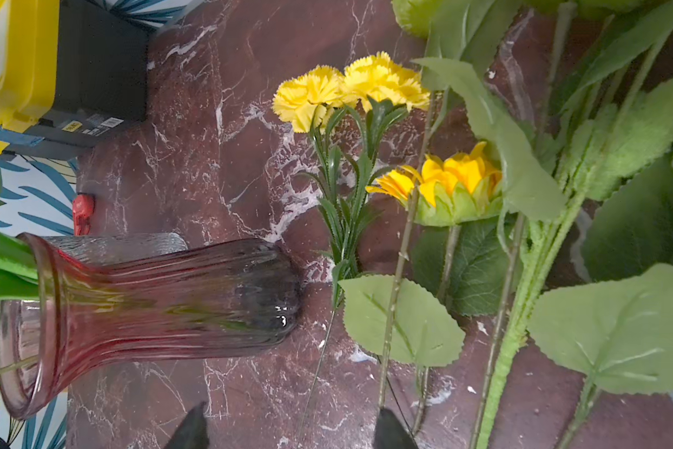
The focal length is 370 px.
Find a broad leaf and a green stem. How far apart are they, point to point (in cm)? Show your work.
Broad leaf: at (535, 195), depth: about 18.2 cm
Green stem: at (589, 394), depth: about 20.0 cm
Gap in the image plane: about 10.9 cm
Depth gap = 20.0 - 18.2 = 1.8 cm
Distance = sqrt(gap in the image plane^2 + depth gap^2) = sqrt(10.9^2 + 1.8^2) = 11.0 cm
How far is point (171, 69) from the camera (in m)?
0.533
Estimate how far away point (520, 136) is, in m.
0.179
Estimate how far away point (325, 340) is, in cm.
32.8
